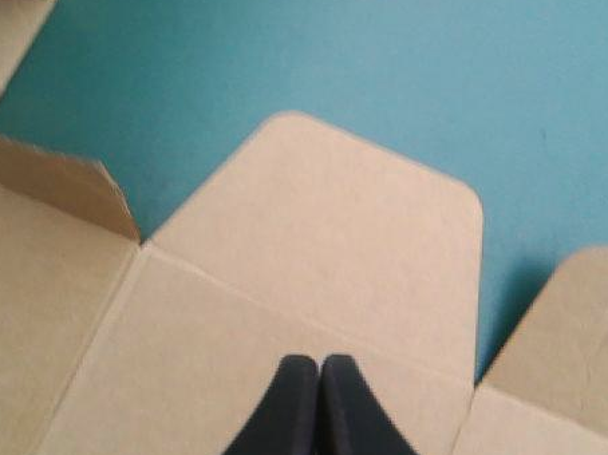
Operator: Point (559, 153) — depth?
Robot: 0.351 m
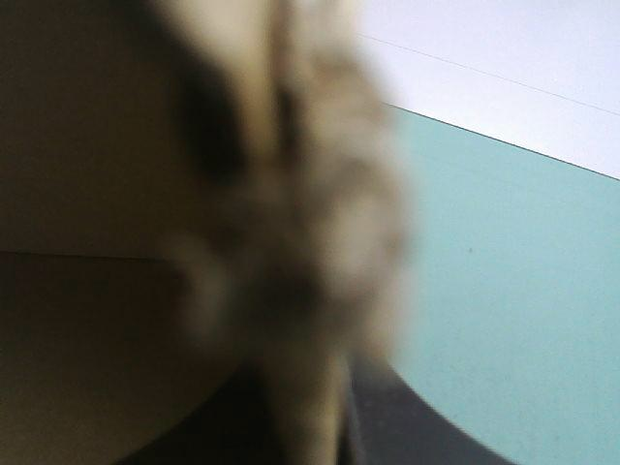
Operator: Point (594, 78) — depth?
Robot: 0.542 m
